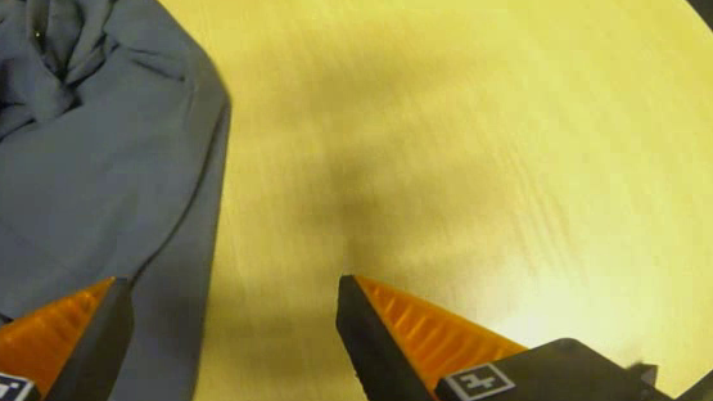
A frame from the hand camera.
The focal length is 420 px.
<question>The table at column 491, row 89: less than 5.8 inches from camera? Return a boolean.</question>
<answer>false</answer>
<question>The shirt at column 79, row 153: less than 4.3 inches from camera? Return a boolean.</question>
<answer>false</answer>
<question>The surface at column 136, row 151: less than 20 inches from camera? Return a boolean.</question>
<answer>true</answer>
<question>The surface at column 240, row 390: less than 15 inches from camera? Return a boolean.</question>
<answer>true</answer>
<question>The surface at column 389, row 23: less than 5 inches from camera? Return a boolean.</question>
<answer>false</answer>
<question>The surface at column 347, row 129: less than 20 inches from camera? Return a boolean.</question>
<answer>true</answer>
